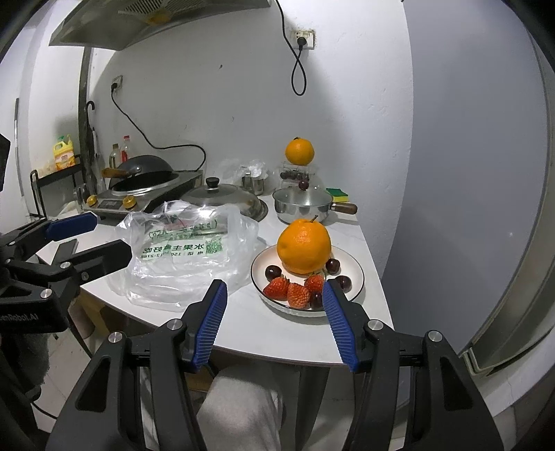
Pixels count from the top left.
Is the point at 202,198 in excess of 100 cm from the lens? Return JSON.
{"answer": false}
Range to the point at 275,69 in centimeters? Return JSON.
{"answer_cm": 66.3}
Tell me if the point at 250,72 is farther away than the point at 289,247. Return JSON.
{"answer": true}
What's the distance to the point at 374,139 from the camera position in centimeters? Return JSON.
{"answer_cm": 71.2}
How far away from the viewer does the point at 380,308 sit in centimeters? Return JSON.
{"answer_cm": 29.7}
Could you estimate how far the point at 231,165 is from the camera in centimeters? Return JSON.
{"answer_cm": 86.3}
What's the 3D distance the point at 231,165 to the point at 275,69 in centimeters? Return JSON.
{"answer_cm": 44.6}
